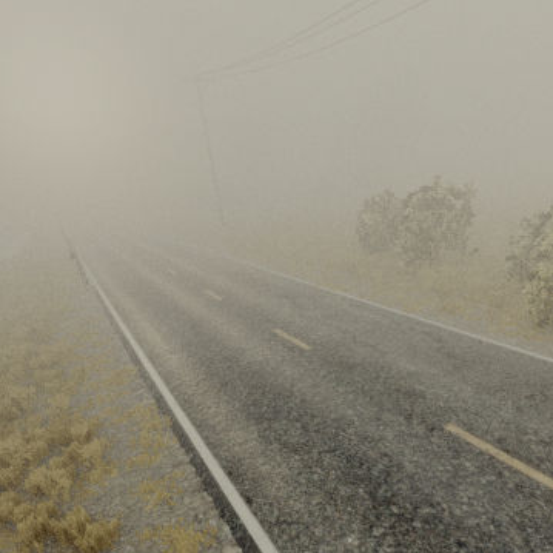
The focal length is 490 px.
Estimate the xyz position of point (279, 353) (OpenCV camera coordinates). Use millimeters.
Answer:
(117, 2015, 12553)

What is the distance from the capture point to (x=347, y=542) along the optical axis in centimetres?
569

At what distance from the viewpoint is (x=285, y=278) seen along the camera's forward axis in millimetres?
21962

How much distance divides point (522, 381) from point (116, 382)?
9.82 m

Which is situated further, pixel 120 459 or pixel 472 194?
pixel 472 194

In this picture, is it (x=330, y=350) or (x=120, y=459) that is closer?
(x=120, y=459)

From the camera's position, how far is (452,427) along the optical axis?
7724mm

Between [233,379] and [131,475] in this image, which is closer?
[131,475]

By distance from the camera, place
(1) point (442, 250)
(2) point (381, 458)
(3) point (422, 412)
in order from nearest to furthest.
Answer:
(2) point (381, 458) → (3) point (422, 412) → (1) point (442, 250)

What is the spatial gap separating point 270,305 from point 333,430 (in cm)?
921

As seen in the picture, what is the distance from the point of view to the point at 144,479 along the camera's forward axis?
27.4 ft

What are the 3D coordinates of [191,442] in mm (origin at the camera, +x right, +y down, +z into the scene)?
(-1560, 3131, 9061)

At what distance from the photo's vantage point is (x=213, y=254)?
104ft

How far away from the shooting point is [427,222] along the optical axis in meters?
19.3

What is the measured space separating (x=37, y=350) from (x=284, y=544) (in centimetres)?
1332

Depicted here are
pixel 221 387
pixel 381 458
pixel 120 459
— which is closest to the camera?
pixel 381 458

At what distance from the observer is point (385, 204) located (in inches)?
943
